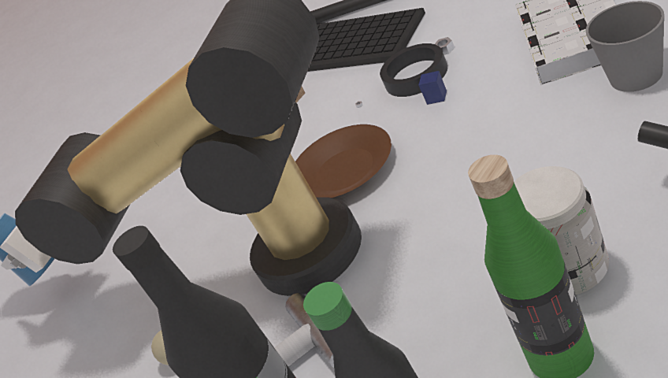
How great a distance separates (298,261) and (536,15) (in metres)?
0.498

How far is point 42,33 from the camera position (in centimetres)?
208.9

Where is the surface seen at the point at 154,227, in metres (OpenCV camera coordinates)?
(-0.262, 0.057, 1.157)

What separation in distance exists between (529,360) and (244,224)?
1.588ft

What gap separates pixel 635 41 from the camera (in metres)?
0.886

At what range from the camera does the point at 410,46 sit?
1.192m

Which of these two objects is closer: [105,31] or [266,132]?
[266,132]

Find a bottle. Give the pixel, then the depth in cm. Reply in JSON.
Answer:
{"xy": [530, 276], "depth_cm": 61.5}

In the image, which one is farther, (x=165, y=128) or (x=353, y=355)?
(x=165, y=128)

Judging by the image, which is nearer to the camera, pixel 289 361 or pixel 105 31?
pixel 289 361

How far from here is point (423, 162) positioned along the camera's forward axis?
101.0cm

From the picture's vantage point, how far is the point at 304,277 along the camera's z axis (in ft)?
2.940

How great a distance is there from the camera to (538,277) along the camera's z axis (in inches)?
24.28

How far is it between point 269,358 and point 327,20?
89.4 cm

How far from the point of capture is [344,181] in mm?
1043

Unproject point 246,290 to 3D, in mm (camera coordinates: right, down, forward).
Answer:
(-106, 124, 966)

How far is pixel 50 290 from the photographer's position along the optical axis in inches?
45.11

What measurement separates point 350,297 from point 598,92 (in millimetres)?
397
